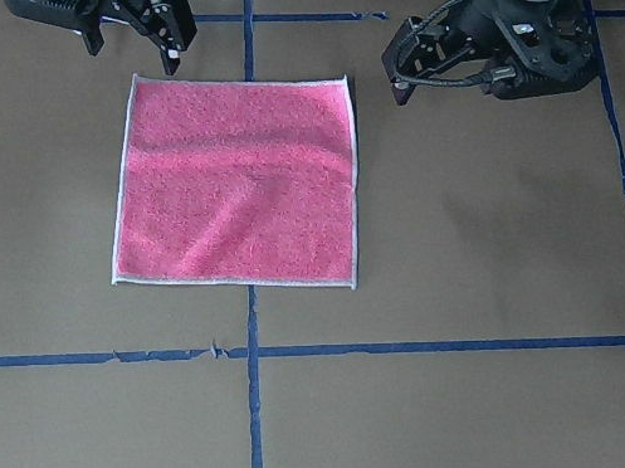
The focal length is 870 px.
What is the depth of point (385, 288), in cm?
87.2
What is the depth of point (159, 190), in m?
0.900
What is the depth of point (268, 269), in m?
0.870
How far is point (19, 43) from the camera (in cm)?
96.9
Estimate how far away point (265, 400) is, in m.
0.817
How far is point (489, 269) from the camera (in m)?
0.886
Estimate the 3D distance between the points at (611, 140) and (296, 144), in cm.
35.0
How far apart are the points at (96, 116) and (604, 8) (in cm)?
60.1
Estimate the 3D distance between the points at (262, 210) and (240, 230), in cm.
3.1
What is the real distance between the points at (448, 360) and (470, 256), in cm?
11.4
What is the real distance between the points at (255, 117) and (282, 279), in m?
0.190
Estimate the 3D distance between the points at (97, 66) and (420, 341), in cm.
46.5
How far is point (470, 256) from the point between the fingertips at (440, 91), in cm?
17.4
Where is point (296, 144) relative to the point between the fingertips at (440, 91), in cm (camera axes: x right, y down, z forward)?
-13.9, 3.8, 9.9
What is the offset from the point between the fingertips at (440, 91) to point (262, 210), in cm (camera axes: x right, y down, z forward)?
-17.3, 11.0, 6.6
